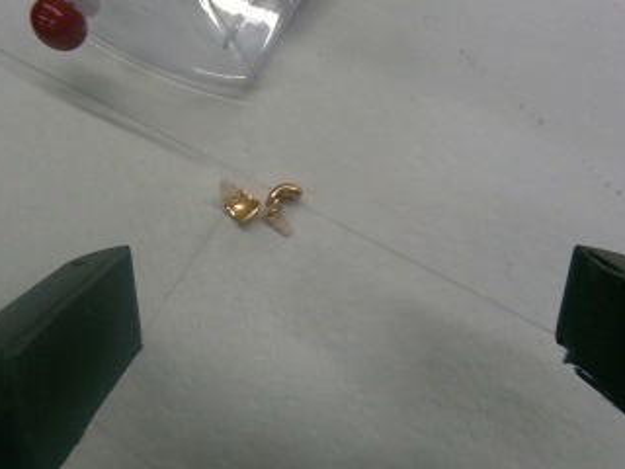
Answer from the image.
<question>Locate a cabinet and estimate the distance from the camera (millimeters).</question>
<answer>Not visible.</answer>
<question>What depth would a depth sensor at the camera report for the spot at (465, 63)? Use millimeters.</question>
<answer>~165 mm.</answer>
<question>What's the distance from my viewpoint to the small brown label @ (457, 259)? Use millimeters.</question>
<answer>Not found.</answer>
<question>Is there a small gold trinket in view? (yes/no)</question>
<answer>Yes.</answer>
